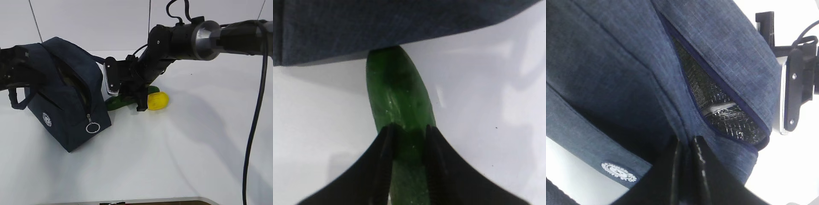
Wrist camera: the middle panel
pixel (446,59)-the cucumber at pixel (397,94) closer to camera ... the cucumber at pixel (397,94)
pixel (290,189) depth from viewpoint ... 12.9 cm
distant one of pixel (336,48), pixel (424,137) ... pixel (424,137)
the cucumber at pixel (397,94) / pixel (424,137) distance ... 2.9 cm
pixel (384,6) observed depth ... 6.9 cm
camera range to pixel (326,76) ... 13.6 cm
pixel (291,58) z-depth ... 9.3 cm
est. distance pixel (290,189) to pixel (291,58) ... 8.5 cm
